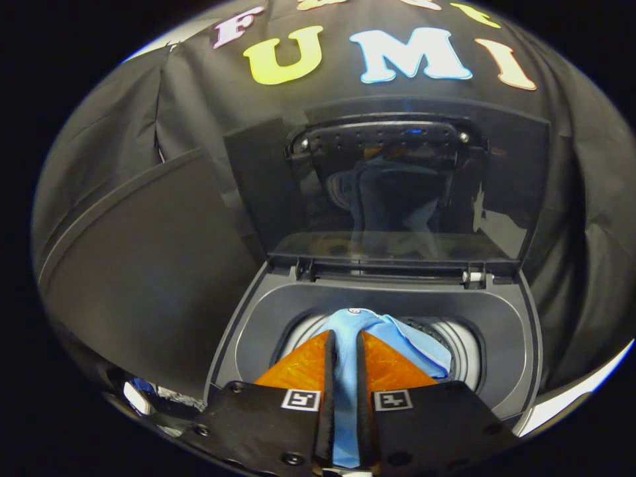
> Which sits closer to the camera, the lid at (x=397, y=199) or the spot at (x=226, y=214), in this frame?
lid at (x=397, y=199)
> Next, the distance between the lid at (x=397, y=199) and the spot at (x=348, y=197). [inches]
2.2
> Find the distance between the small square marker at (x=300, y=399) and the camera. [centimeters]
5.8
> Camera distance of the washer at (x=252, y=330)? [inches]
9.3
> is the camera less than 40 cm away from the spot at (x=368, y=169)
Yes
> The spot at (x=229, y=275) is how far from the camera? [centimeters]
32.7
